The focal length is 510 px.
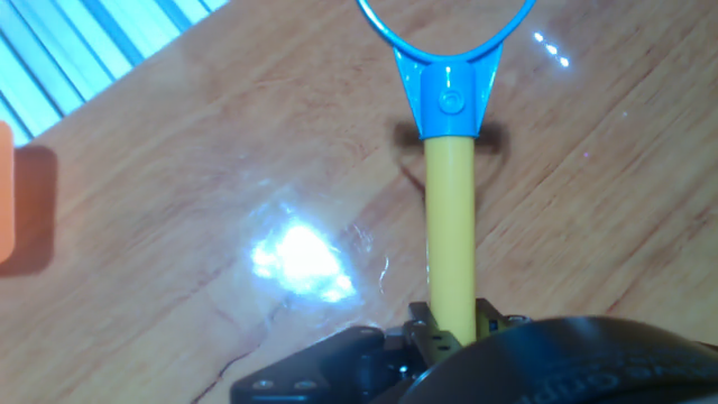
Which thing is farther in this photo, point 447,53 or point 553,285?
point 447,53

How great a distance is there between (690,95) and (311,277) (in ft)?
1.036

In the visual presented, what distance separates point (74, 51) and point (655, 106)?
1.453 feet

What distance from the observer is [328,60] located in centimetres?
38.9

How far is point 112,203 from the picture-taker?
36.4 centimetres

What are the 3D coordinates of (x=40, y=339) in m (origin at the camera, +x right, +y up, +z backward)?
(-0.219, -0.091, -0.342)

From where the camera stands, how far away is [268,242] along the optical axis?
0.359 meters

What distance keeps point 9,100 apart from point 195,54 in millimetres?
142

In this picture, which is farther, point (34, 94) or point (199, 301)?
point (34, 94)

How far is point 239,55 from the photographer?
389mm

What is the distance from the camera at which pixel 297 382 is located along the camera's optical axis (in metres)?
0.110

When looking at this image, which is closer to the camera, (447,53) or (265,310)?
(265,310)

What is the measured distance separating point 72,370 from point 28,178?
0.140 meters

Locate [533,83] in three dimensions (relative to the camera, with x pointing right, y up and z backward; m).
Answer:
(0.127, 0.092, -0.387)

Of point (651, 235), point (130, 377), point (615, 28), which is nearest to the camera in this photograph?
point (130, 377)

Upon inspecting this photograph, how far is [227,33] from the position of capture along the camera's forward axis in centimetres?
39.3

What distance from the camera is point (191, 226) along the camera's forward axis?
0.361 meters

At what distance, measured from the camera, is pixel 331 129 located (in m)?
0.378

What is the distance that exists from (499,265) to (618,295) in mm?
84

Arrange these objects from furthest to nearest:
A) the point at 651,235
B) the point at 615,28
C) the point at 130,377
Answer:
the point at 615,28, the point at 651,235, the point at 130,377

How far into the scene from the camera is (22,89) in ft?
1.253

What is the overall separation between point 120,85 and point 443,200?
313 mm

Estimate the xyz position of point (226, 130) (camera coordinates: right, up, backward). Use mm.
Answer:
(-104, 55, -376)
